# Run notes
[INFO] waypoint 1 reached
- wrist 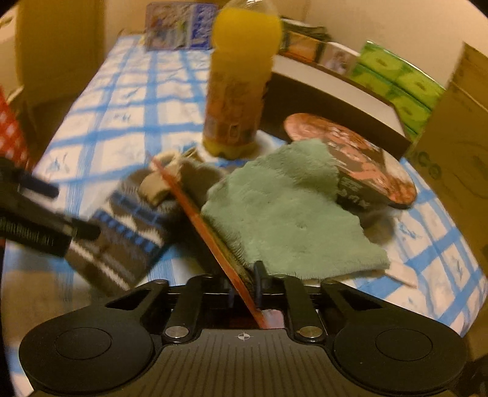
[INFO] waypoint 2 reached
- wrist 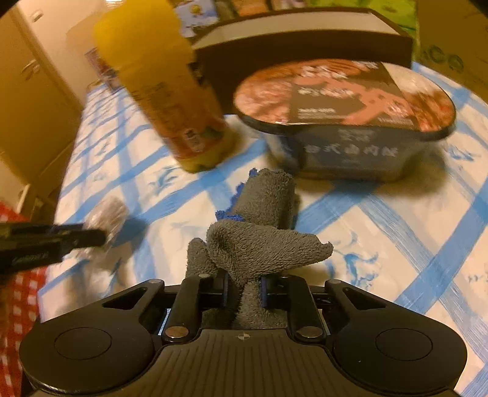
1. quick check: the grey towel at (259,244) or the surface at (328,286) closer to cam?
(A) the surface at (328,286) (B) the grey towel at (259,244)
(A)
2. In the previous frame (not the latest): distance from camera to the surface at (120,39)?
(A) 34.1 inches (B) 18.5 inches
(A)
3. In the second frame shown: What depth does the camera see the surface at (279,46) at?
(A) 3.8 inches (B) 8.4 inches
(B)
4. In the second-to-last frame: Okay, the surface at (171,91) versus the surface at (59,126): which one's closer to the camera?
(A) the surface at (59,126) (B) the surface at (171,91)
(A)
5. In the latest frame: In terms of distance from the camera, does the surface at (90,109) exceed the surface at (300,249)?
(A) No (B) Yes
(B)
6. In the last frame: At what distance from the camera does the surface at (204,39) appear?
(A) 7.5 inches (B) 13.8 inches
(B)
